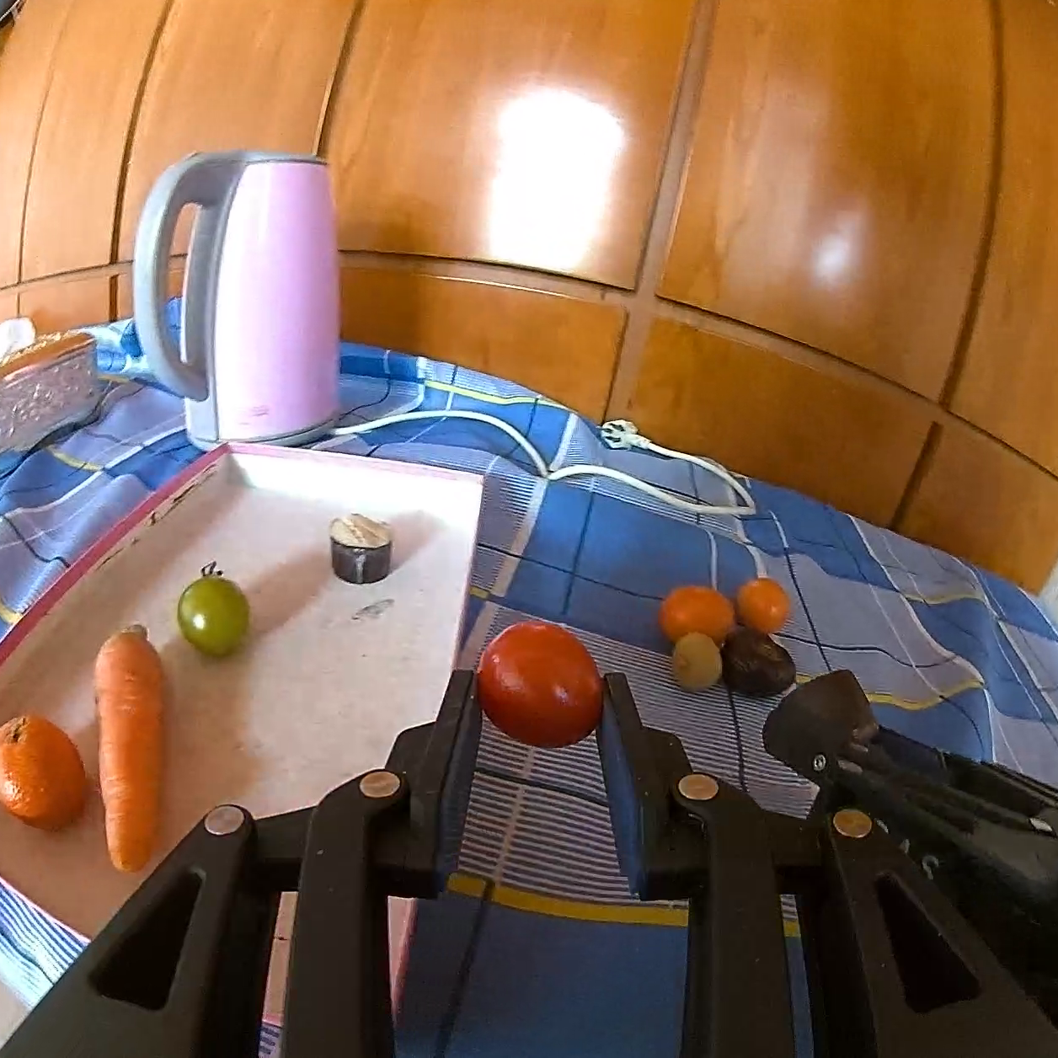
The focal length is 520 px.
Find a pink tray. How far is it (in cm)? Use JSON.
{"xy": [339, 688], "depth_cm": 19.7}
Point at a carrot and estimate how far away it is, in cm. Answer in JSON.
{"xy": [130, 743], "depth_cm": 12.3}
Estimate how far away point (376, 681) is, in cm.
20.6
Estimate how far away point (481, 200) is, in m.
0.451
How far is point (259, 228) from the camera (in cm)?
28.4
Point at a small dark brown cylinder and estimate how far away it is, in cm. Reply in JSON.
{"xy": [361, 547], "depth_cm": 24.6}
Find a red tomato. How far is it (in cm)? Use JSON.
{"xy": [538, 684], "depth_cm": 10.9}
